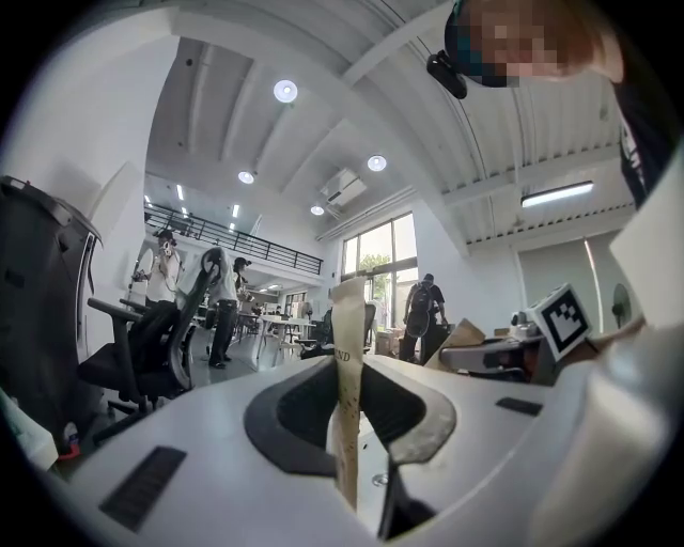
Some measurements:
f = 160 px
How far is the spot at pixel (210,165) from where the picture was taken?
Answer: The depth is 4170 mm.
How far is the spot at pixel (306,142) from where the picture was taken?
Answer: The depth is 4122 mm.
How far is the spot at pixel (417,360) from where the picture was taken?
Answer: The depth is 3035 mm.
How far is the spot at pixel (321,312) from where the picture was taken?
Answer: The depth is 6047 mm.
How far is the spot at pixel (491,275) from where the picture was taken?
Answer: The depth is 2769 mm.
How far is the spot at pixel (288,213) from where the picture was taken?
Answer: The depth is 6261 mm.
